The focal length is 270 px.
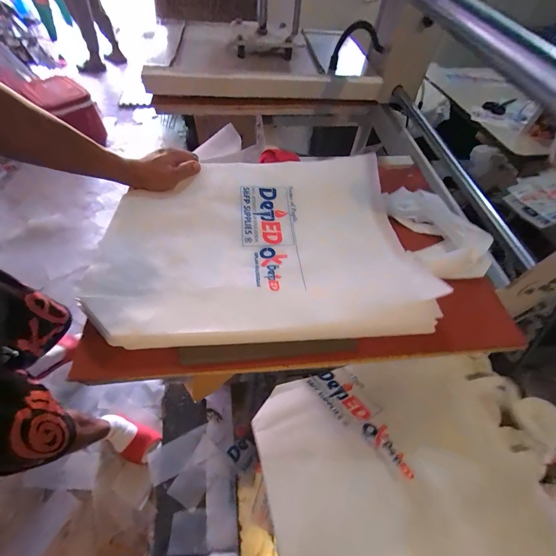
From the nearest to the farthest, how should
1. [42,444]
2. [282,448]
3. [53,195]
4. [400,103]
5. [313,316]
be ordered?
[313,316], [282,448], [42,444], [400,103], [53,195]

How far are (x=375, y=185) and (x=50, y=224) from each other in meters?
1.870

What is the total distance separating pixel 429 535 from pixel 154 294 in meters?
0.524

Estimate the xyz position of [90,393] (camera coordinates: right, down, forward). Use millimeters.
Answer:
(-786, 485, 1133)

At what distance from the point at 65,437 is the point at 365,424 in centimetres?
71.4

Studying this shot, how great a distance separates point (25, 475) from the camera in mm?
997

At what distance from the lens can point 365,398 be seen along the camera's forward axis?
0.502m

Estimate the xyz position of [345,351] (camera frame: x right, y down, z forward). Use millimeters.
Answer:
(89, 97, 358)

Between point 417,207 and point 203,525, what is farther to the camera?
point 203,525

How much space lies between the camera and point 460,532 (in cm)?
39.1

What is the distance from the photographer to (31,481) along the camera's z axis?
98.6cm

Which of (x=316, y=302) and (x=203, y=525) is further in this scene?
(x=203, y=525)

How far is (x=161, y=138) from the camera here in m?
2.188

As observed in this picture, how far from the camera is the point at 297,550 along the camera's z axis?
331 mm

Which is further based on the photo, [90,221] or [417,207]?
[90,221]

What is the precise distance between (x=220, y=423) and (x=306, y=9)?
137.9 cm

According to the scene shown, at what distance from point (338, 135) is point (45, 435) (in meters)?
1.313

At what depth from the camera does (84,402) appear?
43.91 inches

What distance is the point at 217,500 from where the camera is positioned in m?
0.914

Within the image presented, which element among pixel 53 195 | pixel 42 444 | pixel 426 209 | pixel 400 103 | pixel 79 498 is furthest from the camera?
pixel 53 195

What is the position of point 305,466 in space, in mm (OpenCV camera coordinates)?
(40, 275, 393)

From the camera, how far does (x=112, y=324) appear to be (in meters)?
0.324

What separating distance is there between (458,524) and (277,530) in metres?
0.273
